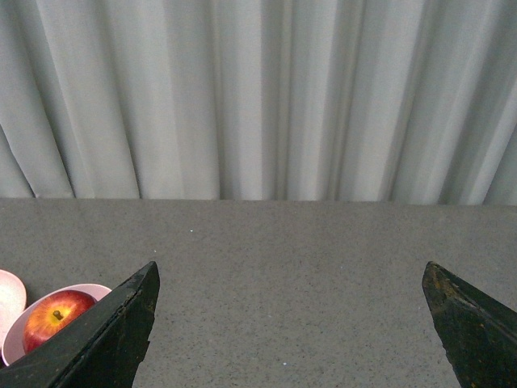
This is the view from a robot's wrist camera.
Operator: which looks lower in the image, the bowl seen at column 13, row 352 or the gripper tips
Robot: the bowl seen at column 13, row 352
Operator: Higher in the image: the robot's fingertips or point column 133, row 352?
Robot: the robot's fingertips
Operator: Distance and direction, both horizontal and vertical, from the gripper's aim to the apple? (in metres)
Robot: left by 0.224, then down by 0.210
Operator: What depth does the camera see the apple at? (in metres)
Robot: 0.351
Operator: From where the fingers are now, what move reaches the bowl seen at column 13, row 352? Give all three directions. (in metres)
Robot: left by 0.287, then down by 0.263, then forward by 0.149
